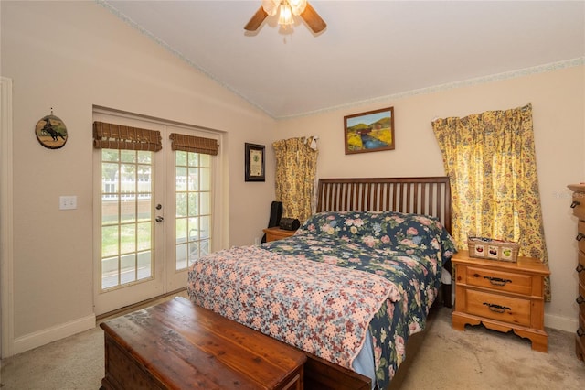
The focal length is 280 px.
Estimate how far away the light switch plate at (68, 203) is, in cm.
245.9
